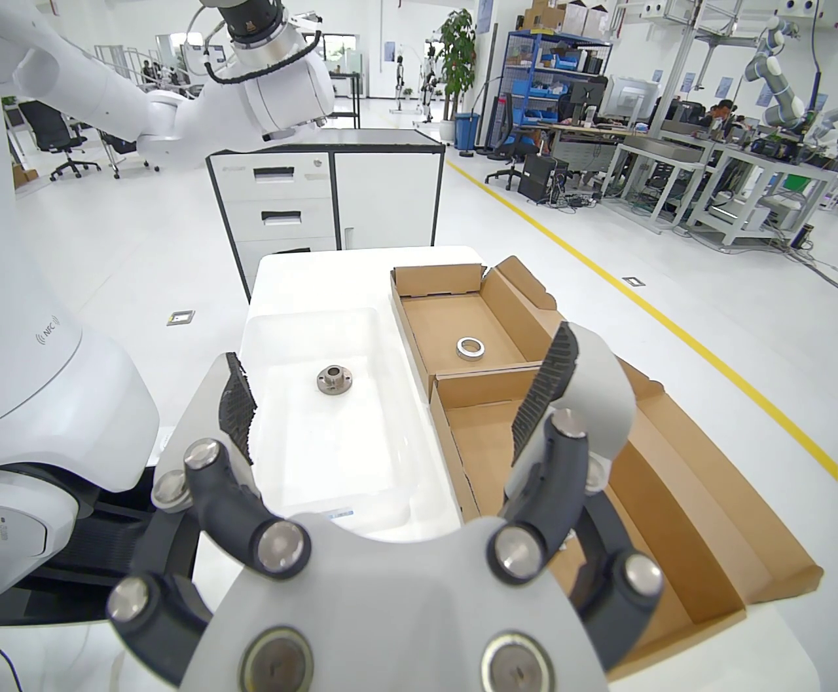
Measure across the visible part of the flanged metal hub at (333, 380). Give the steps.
Real size ≈ 5.5 cm
Endpoints: (317, 380), (352, 380)
Size in the image = 352 - 317 = 35 px
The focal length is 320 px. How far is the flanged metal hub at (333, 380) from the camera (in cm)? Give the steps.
Distance from the camera = focal length × real size / size in the image = 320 × 5.5 / 35 = 50.3 cm
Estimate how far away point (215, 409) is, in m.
0.088
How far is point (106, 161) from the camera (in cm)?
380.9
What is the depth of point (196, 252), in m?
2.175
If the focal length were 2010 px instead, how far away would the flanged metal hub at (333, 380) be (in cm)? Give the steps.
Distance from the camera = focal length × real size / size in the image = 2010 × 5.5 / 35 = 315.9 cm
